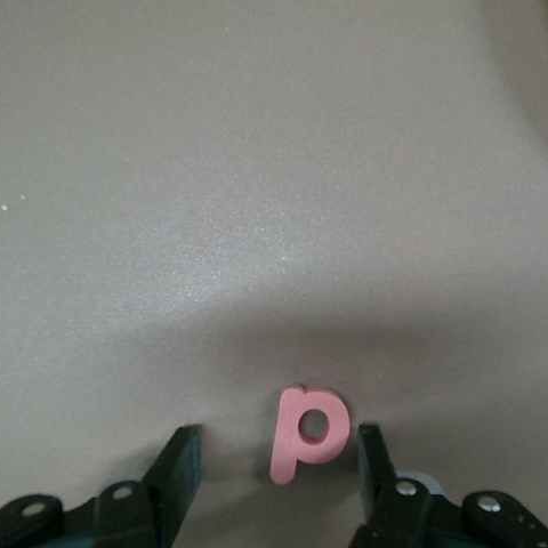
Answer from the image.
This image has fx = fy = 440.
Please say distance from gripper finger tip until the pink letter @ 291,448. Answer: About 0.014m straight-line.
